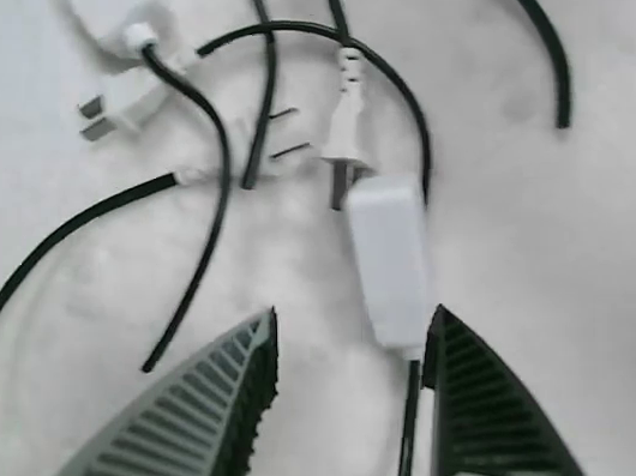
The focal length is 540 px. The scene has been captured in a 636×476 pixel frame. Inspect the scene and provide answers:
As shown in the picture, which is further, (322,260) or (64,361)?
(64,361)

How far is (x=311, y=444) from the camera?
0.613 ft

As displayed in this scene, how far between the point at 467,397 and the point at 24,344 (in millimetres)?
170

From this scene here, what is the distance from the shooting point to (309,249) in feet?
0.59

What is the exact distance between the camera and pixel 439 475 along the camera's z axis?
0.09 meters

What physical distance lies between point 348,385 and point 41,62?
0.15 m

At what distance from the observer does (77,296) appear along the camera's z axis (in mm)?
197

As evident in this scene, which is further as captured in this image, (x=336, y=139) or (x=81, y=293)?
(x=81, y=293)

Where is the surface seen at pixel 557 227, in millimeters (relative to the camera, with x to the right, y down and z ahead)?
(71, -3, 166)

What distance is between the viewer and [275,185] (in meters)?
0.18

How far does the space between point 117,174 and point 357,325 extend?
97 mm

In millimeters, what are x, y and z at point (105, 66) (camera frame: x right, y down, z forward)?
(-73, -59, 183)

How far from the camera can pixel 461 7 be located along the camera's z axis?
0.16m

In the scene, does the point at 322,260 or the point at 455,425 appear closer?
the point at 455,425

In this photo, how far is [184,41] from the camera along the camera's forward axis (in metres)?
0.18

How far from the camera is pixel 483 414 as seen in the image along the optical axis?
9.9 cm

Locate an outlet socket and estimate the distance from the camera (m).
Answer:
(388, 255), 0.160 m

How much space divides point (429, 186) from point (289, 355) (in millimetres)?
72
